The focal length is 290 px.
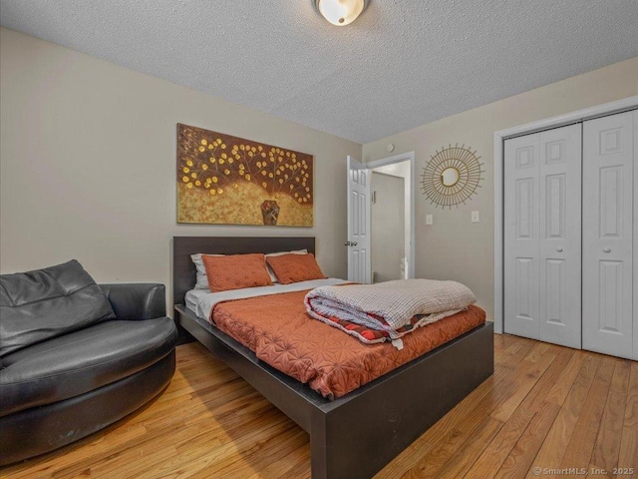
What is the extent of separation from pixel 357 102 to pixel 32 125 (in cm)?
264

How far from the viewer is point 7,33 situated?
1.98m

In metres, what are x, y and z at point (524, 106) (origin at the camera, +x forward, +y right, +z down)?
(2.77, 1.94, -1.26)

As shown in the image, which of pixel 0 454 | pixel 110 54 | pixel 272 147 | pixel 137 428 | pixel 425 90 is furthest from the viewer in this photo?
pixel 272 147

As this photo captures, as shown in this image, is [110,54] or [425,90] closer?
[110,54]

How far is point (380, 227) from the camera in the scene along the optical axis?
516 centimetres

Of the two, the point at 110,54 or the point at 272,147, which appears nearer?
the point at 110,54

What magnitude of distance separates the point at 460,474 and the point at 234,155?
115 inches

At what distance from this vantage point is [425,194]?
3.53 meters

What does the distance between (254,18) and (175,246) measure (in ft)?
6.18

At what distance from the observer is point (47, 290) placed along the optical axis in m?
1.75

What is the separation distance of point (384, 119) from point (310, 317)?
2.63 meters

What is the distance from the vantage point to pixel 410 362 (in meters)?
1.38

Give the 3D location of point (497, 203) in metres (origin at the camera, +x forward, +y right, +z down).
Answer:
(2.94, 1.79, -0.36)

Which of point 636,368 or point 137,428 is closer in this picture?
point 137,428

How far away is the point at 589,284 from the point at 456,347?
5.75 ft

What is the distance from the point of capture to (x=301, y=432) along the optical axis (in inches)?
57.7

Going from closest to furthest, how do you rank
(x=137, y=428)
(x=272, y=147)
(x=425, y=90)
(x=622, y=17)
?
(x=137, y=428), (x=622, y=17), (x=425, y=90), (x=272, y=147)

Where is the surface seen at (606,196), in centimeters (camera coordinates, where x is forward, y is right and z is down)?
(238, 233, -35)

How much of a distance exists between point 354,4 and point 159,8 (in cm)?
116

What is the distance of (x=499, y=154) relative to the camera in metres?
2.93

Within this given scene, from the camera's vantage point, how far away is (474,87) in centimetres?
267

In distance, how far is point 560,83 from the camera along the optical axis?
2.57m
